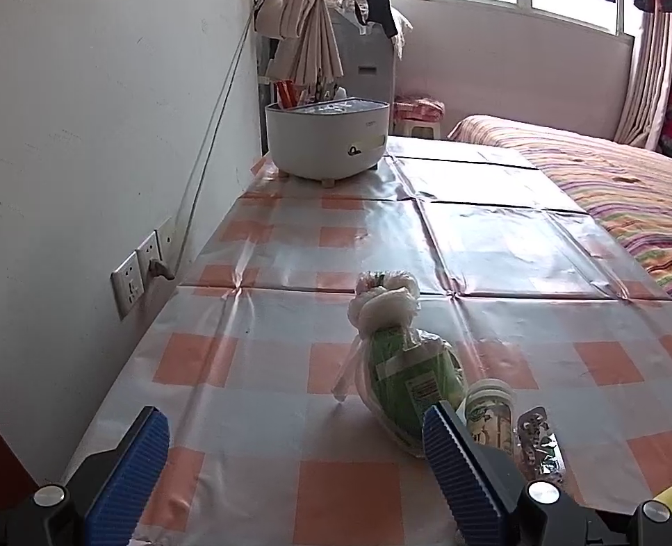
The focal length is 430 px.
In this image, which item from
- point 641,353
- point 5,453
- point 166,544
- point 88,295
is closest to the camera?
point 166,544

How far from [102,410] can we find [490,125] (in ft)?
4.562

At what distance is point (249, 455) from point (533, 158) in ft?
3.238

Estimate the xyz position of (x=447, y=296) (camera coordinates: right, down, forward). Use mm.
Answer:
(103, 21, 387)

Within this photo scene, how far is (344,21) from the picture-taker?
172.2 cm

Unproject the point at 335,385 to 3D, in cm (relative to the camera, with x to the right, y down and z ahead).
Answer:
(0.0, 7.6, 28.5)

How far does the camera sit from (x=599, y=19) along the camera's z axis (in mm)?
2123

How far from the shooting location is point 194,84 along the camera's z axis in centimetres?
90.3

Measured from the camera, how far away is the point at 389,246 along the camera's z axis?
0.473m

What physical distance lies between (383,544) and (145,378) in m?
0.198

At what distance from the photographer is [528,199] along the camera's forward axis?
645 mm

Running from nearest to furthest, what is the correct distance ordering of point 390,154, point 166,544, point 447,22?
point 166,544 < point 390,154 < point 447,22

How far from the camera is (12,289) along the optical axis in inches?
15.19

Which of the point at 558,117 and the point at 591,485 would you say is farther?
the point at 558,117

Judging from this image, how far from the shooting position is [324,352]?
314 mm

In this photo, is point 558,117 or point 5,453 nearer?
point 5,453

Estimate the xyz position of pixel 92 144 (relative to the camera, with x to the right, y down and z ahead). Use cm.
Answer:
(-35.2, -19.5, 53.6)

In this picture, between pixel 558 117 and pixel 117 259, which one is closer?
pixel 117 259

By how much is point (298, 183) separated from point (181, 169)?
0.363 meters

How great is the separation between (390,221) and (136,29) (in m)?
0.558

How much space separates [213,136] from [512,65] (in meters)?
2.157

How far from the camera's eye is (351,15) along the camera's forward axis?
1.659 meters

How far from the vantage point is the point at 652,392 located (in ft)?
0.883
